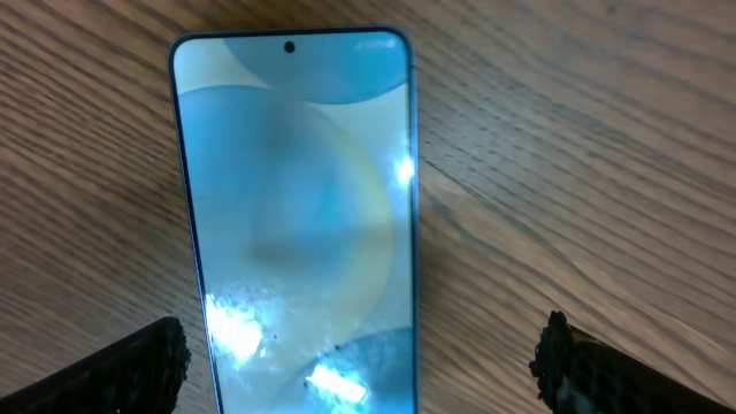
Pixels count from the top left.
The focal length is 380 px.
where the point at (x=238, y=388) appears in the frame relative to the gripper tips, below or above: below
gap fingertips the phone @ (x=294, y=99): 0.073 m
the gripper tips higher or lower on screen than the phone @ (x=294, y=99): lower
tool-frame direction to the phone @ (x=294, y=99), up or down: up
